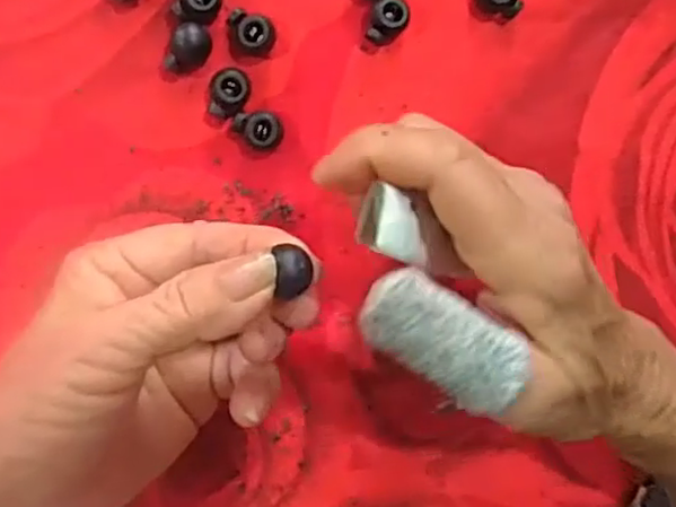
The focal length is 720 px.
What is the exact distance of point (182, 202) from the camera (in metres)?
0.271

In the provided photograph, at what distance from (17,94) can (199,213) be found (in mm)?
79

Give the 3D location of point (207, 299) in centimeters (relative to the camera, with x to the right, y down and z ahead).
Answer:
(-3.7, 1.2, 20.5)

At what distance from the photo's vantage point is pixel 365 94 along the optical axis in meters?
0.274

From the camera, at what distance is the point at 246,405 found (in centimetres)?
22.5

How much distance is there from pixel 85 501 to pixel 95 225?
0.096m

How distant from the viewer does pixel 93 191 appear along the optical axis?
264 mm

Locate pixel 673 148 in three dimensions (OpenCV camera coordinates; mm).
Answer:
(138, -45, 303)

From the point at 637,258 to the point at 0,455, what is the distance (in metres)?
0.245

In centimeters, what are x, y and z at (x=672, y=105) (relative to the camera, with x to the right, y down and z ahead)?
(13.7, -6.2, 29.9)

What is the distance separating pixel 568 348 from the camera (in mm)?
206

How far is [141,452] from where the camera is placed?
0.783 ft

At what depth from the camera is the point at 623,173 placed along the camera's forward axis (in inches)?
11.78

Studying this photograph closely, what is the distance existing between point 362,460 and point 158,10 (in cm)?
18.7

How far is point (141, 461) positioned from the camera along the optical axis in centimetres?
23.9

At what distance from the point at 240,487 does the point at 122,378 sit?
9.9 centimetres

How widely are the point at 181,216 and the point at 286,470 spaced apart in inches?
4.11

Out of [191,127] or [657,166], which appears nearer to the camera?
[191,127]

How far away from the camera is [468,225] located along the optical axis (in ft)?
0.657

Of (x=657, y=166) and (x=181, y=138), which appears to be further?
(x=657, y=166)
